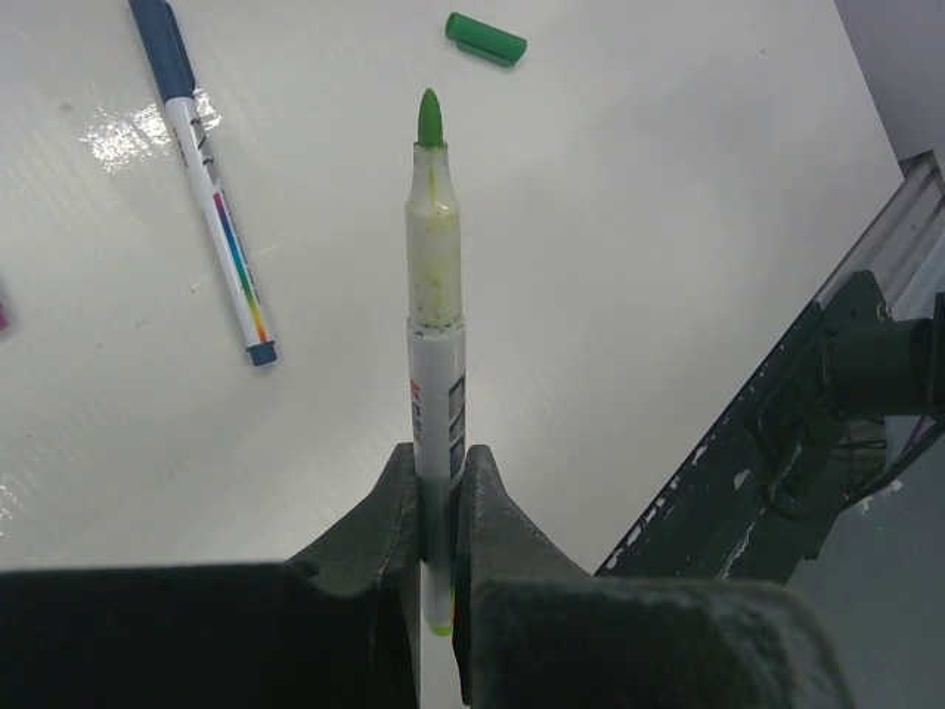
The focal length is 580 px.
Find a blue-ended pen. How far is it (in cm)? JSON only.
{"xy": [174, 99], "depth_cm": 20.2}
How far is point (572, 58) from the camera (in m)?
0.318
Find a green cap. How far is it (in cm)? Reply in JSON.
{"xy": [474, 37], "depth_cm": 27.5}
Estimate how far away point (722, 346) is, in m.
0.363
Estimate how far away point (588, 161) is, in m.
0.317
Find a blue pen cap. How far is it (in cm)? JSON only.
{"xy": [169, 40], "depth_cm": 20.2}
